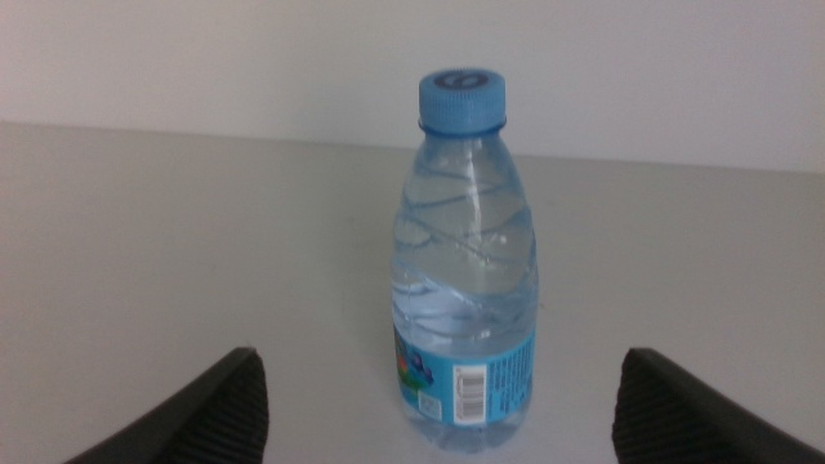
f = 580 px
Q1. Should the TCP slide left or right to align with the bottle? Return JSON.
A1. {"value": "right"}

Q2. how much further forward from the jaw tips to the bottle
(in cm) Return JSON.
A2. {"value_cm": 11.3}

